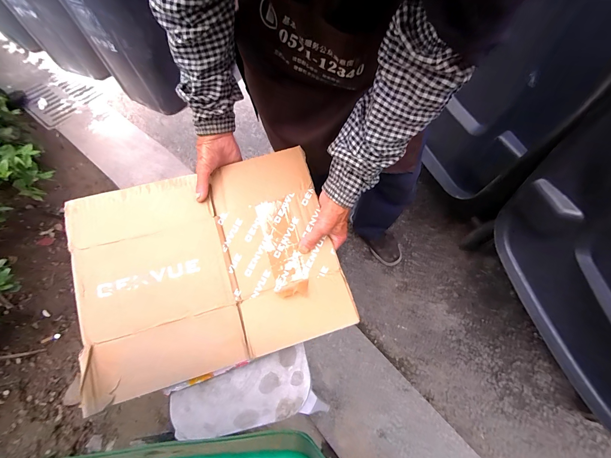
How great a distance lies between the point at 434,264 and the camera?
104.4cm

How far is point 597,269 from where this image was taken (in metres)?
0.537

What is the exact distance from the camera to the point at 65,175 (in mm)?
1258

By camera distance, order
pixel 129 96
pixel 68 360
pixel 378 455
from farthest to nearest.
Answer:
1. pixel 129 96
2. pixel 68 360
3. pixel 378 455

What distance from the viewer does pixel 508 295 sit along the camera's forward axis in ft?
3.160

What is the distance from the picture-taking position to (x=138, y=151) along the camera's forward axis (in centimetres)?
141.3

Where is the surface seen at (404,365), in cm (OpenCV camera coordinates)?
(31.4, 43.4, 89.4)

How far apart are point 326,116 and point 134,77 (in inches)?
53.46

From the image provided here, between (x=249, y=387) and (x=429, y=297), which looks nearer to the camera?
(x=249, y=387)

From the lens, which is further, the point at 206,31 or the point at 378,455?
the point at 378,455

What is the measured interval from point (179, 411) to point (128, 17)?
1.429 m

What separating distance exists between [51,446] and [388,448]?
88.0 cm

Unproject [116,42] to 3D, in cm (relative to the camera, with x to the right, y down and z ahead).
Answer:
(-82.5, -81.3, 123.4)

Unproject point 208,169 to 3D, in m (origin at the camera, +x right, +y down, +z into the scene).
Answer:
(-0.177, -0.109, 0.516)

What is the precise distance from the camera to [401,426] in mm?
806

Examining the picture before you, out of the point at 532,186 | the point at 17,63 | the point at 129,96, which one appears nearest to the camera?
the point at 532,186

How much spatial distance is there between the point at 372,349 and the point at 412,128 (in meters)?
0.748

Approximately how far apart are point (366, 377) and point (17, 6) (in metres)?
2.434

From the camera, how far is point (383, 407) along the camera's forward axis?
0.834 m

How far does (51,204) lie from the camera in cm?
115.2

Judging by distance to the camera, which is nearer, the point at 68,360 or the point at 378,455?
the point at 378,455

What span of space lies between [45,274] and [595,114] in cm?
151.8

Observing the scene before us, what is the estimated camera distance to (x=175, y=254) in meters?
0.491
